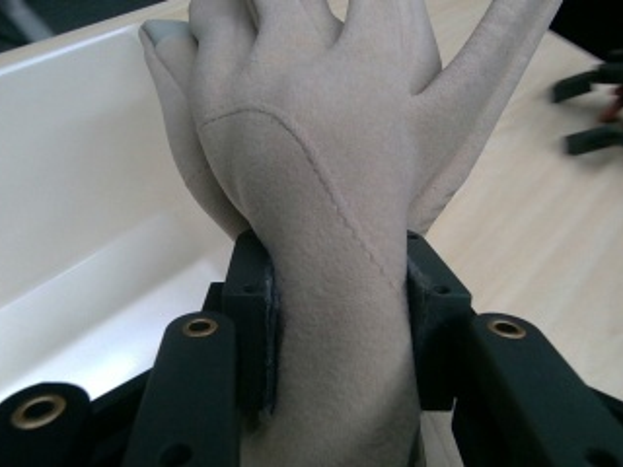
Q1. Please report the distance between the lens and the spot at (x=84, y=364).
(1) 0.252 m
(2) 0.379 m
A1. (1)

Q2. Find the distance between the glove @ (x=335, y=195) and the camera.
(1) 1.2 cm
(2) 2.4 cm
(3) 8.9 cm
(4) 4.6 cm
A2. (3)

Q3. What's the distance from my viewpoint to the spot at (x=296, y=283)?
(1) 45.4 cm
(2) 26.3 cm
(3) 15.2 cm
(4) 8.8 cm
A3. (4)

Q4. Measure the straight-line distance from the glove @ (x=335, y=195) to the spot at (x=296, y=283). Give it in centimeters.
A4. 2.0 cm

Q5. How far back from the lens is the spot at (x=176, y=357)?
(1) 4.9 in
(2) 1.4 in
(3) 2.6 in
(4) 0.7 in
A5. (3)

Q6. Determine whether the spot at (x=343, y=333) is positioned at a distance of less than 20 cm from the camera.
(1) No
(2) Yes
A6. (2)

